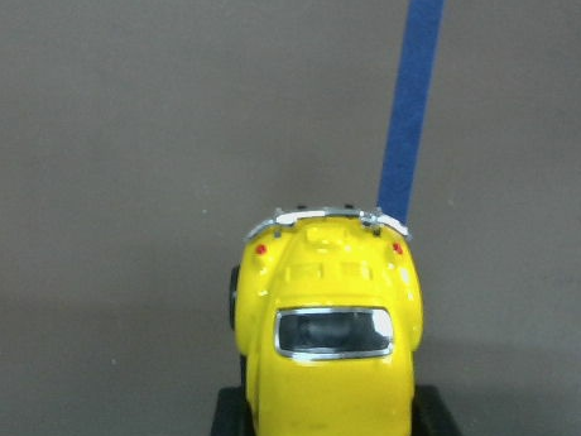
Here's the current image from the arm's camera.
[request] Can you tell how far the spot at [358, 116] is from the camera?
[reply] 7.0 inches
[request] What is the distance between the spot at [356, 140] and the spot at [358, 116], measured point to point?
[reply] 0.3 inches
[request] Find the depth of the spot at [96, 325].
[reply] 7.6 inches
[request] Using depth, how far is the spot at [389, 340] from the spot at [532, 214]?
[reply] 3.2 inches
[request] what depth is the spot at [389, 340] at
[reply] 5.3 inches
[request] How far does the spot at [388, 240] lie from the point of view of this shot?
[reply] 5.8 inches
[request] Judge whether the spot at [409, 427] lies more than 2.4 inches away from the camera. True or false?
[reply] true
